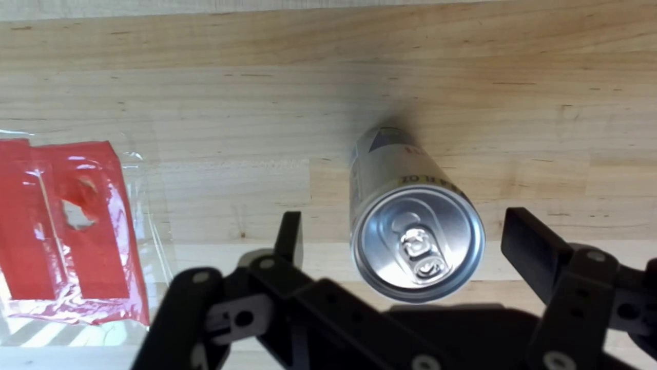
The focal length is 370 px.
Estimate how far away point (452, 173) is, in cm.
27.4
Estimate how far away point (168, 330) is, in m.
0.085
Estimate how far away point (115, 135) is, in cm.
27.6
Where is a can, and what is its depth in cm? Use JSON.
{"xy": [418, 238], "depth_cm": 14.5}
